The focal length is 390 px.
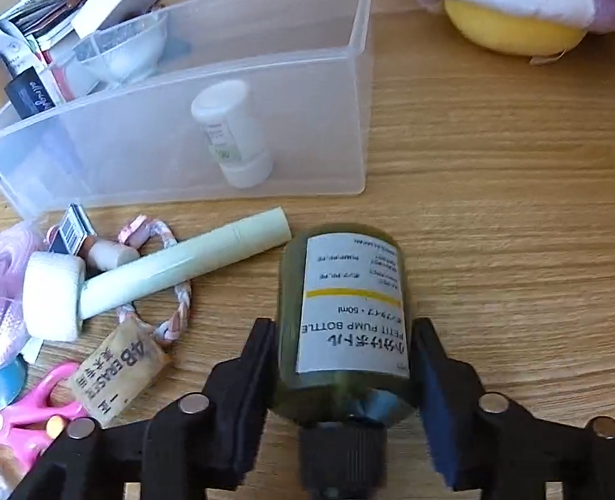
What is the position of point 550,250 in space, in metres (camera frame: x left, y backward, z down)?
(-0.099, -0.136, 0.001)

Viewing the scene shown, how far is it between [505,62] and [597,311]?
0.680ft

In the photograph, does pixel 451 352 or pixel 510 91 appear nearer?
pixel 451 352

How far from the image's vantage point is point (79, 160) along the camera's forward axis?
186 millimetres

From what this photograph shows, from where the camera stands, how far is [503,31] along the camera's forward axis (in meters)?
0.199

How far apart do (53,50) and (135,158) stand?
268mm

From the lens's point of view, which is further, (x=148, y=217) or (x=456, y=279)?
(x=148, y=217)

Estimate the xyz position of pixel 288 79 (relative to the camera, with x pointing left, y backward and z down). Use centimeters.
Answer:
(0.8, -13.2, -6.2)

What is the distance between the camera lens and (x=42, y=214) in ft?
0.771

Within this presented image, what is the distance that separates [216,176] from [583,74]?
0.870 ft

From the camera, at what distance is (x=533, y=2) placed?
0.152 metres

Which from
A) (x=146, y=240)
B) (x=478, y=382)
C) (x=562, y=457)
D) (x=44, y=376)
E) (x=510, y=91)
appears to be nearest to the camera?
(x=562, y=457)

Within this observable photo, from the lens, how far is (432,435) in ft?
0.262

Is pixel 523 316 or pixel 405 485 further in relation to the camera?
pixel 523 316

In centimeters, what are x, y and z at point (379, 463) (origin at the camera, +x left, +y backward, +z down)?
(-1.6, -8.2, 5.1)

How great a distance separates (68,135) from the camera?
0.169 meters

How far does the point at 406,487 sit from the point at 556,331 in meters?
0.075

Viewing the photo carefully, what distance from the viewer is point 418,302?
0.137 meters

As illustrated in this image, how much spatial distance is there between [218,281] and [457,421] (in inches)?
4.64

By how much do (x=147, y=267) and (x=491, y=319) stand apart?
13.6cm

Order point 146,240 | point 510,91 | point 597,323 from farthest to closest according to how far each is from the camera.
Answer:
1. point 510,91
2. point 146,240
3. point 597,323

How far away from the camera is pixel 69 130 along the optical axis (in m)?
0.166

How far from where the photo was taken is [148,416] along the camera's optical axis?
129 mm
